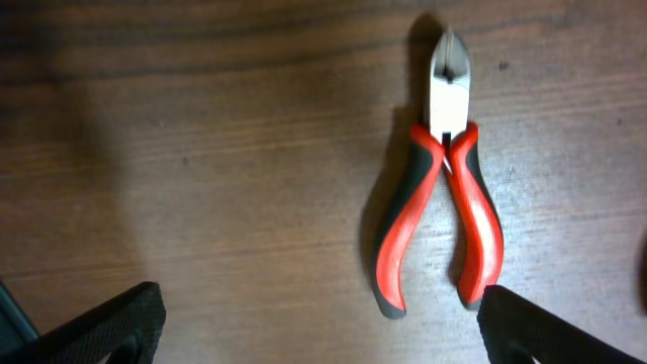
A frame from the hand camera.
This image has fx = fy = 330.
What about the pliers, within 20 cm of the jaw tips? Answer yes or no. Yes.
